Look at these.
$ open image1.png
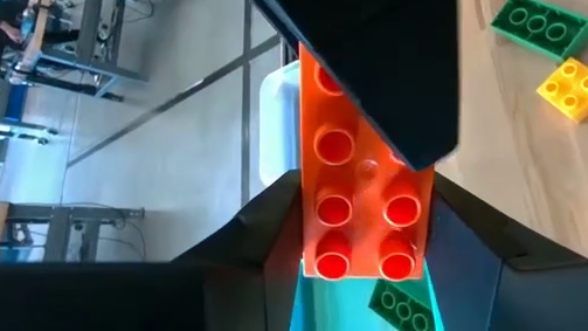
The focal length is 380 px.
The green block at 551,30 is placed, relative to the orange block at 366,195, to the right in this shot.
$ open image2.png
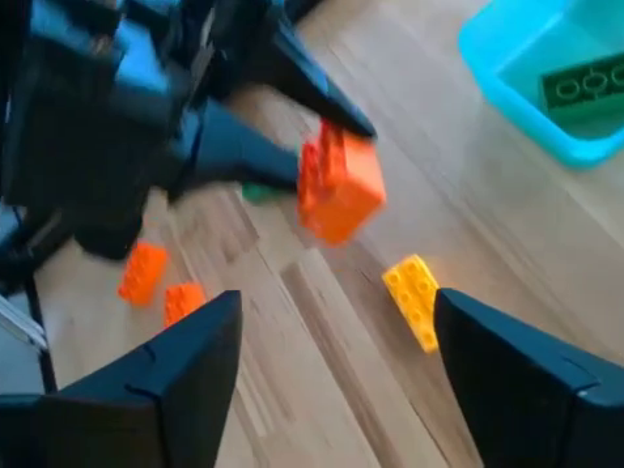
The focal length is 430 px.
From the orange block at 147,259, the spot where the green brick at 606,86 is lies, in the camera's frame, 373 mm to the right, 128 mm up and 155 mm back.
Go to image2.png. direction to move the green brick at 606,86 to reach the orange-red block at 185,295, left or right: left
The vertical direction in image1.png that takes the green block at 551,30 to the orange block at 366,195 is down.
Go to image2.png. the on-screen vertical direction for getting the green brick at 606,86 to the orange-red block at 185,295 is down
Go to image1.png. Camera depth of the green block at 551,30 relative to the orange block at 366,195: farther.
